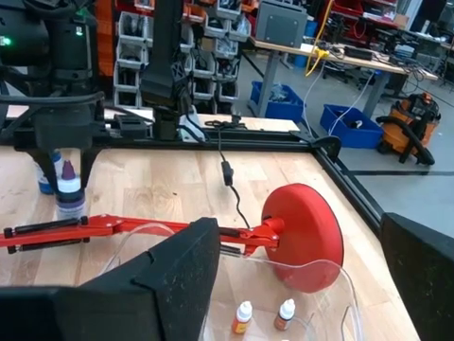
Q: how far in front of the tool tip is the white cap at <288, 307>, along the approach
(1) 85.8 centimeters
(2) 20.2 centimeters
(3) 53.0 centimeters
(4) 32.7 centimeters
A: 2
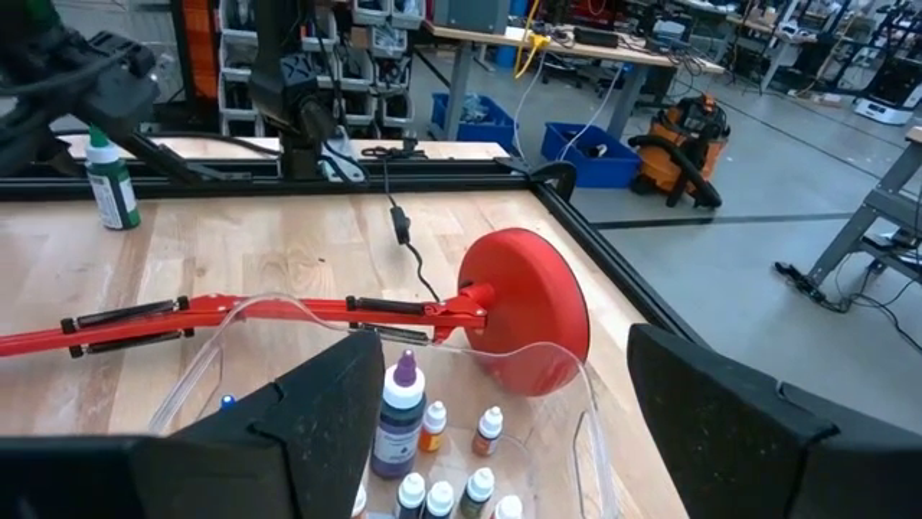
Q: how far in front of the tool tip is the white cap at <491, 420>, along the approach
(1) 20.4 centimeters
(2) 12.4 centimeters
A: 1
